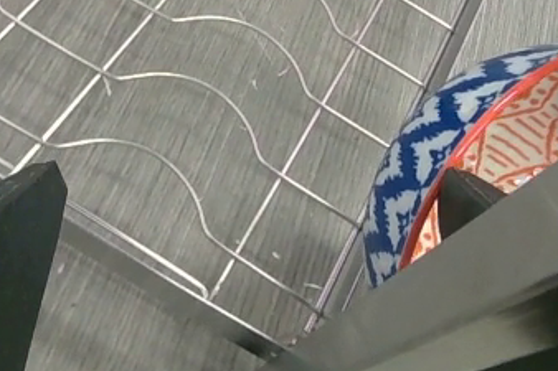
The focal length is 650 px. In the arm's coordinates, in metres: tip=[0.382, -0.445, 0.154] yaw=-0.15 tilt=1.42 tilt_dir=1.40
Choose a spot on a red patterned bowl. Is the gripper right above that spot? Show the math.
Red patterned bowl: pixel (555, 108)
Where the gripper would land: (181, 314)
Error right in the picture ≈ 0.100 m
Error up in the picture ≈ 0.040 m
Picture right, in the arm's axes = (cos(yaw), sin(yaw)) = (cos(-0.15), sin(-0.15)) = (0.989, -0.149)
Picture up, in the arm's axes = (-sin(yaw), cos(yaw)) = (0.149, 0.989)
Move = error right · picture right + error up · picture up = 0.100 · (0.989, -0.149) + 0.040 · (0.149, 0.989) = (0.105, 0.025) m
Goal = tip + move = (0.382, -0.445) + (0.105, 0.025) = (0.487, -0.420) m
Length of the move = √(0.105² + 0.025²) = 0.108 m
Lined up (within 0.02 m)? 0.108 ≥ 0.02, so no
